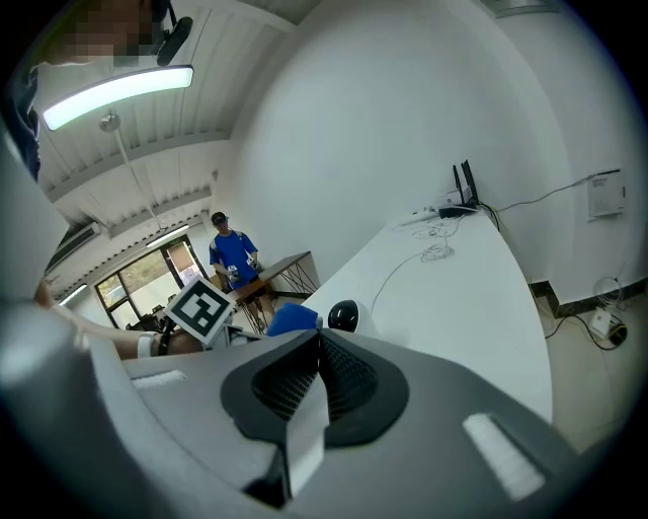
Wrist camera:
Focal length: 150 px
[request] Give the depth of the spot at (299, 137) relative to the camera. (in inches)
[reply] about 42.8 inches
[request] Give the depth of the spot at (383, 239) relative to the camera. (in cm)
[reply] about 78.0 centimetres
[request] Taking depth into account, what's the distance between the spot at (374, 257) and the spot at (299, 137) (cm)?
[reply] about 117.7 centimetres
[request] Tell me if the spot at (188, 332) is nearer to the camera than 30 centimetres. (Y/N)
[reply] Y
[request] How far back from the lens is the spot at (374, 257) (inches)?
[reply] about 24.3 inches
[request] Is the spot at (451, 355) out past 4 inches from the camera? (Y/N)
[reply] Y
